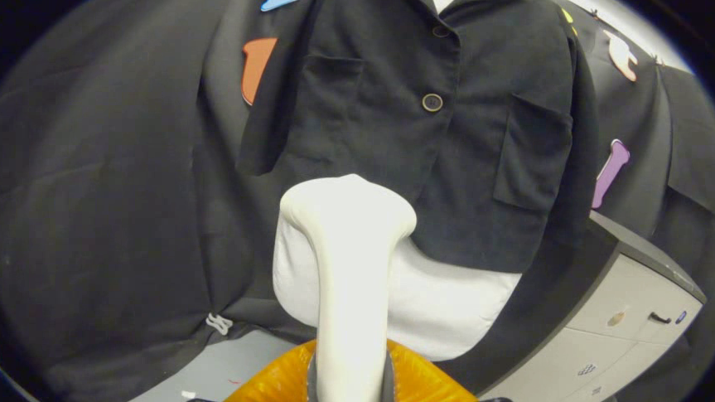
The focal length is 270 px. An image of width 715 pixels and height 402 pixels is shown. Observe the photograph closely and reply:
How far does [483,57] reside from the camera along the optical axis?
0.848 feet

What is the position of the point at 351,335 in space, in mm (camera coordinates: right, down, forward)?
(-2, 66, 102)

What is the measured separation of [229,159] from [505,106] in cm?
81.0

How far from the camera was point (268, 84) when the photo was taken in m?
0.322

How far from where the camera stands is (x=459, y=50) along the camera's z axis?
25.8 cm

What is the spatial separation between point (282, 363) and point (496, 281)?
0.966 ft

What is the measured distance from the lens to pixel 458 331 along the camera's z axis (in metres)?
0.304

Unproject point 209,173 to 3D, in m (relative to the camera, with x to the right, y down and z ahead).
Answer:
(-0.521, -0.127, 0.840)

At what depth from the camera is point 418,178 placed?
0.292 m

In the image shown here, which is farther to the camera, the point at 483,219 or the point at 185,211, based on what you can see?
the point at 185,211

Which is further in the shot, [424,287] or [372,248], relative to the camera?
[424,287]

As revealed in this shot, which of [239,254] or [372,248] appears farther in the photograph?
[239,254]

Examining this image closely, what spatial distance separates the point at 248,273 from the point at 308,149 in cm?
106.6

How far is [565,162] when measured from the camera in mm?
267

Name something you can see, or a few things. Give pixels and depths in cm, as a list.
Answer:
- white shirt (446, 306): 30.4 cm
- white garment steamer (347, 281): 12.2 cm
- black buttoned jacket (430, 115): 28.4 cm

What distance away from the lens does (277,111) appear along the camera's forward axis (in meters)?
0.336

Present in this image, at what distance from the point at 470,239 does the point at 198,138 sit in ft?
2.792

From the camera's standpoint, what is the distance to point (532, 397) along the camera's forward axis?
1.020 feet
